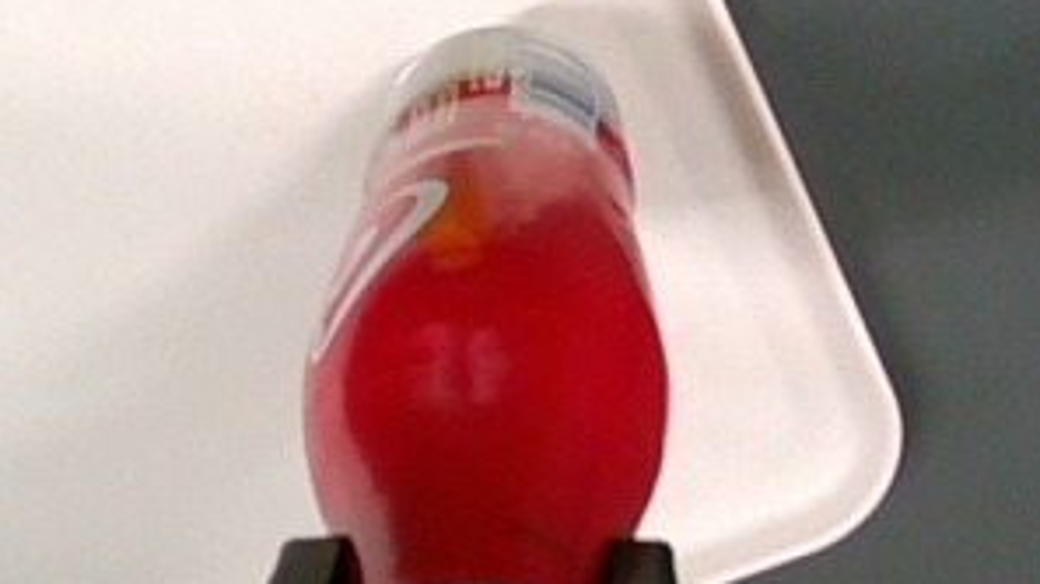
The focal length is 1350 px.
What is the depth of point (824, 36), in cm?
29.8
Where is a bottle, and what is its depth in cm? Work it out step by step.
Pixel: (484, 379)
Edge pixels: (320, 500), (646, 500)
Apparent size = 646 - 320 = 326 px
Real size: about 4.1 cm
Distance from the camera = focal length * real size / apparent size = 1350 * 4.1 / 326 = 17.0 cm
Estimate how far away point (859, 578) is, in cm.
34.0
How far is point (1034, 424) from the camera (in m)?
0.326
